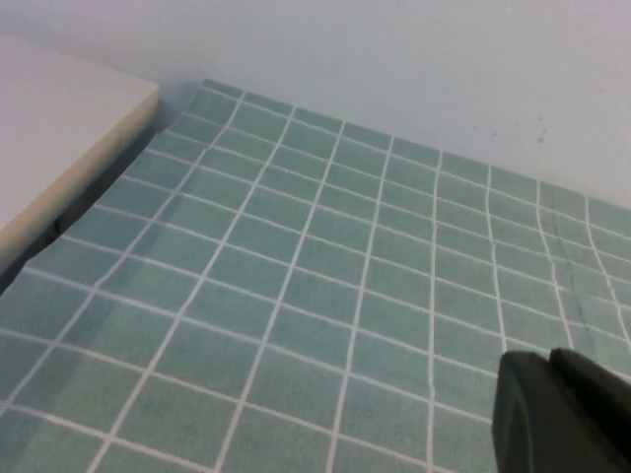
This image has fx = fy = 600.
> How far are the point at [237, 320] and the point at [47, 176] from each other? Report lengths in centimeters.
Close to 15.5 centimeters.
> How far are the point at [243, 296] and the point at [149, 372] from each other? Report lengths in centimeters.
Close to 6.8 centimeters.
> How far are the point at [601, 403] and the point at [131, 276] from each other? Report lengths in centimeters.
Close to 25.4 centimeters.
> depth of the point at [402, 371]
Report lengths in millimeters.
I'd estimate 300 millimeters.
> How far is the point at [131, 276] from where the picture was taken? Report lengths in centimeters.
The depth is 30.7 centimeters.
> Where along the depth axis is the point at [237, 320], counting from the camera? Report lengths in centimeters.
29.9 centimeters from the camera.
